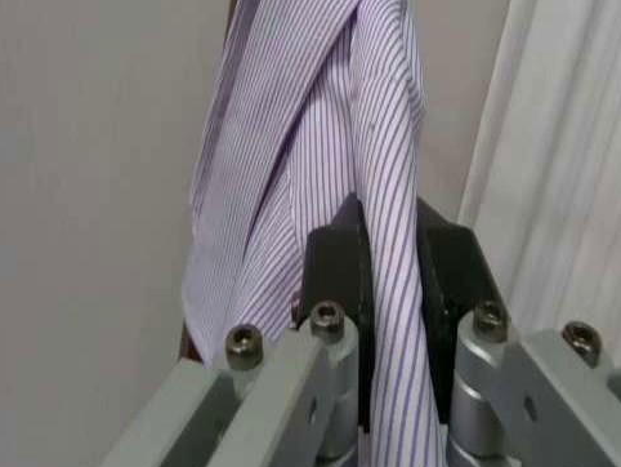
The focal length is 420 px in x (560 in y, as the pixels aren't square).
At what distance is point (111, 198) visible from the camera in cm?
55.3

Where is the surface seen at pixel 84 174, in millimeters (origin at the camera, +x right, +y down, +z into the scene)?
(-280, -55, 540)

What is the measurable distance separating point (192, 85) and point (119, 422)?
1.233 ft

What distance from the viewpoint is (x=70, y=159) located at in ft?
1.749

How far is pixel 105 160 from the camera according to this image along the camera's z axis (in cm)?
54.3

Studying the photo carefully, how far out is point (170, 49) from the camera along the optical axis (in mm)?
542

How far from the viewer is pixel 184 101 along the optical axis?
558mm

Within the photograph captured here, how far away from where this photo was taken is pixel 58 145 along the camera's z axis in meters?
0.527

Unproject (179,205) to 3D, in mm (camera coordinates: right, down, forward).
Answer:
(-175, -28, 578)

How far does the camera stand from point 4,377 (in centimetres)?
57.3

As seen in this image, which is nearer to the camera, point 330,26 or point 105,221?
point 330,26

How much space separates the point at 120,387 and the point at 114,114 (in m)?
0.285

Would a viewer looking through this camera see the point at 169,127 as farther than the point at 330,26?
Yes

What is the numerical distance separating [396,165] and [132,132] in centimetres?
50.0

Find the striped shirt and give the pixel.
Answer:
(308, 109)

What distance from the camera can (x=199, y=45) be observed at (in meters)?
0.550

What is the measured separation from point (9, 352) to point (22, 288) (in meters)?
0.071
